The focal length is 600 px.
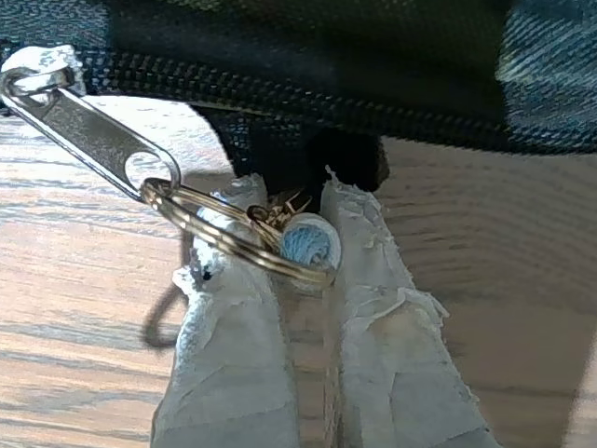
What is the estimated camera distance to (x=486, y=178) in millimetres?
284

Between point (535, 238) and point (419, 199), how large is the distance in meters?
0.062

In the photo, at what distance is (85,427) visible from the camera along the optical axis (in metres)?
0.301

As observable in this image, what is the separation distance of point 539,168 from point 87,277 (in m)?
0.216

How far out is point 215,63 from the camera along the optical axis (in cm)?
11.1

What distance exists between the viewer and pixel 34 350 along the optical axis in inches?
11.14

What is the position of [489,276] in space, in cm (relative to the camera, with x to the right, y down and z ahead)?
(9.2, 2.6, 30.2)

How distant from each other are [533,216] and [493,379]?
0.090 metres

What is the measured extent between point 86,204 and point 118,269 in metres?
0.035

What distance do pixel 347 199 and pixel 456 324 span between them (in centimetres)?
21.4

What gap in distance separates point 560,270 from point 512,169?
6.0cm

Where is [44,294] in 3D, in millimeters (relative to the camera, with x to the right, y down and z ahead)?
(-122, 34, 274)

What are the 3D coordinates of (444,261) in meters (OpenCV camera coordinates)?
(0.069, 0.018, 0.296)

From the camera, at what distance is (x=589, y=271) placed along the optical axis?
30.7 centimetres

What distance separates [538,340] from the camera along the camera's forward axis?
317mm

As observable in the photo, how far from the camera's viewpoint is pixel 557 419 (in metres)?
0.335

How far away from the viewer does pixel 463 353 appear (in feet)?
1.032

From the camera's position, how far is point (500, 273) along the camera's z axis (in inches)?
11.88
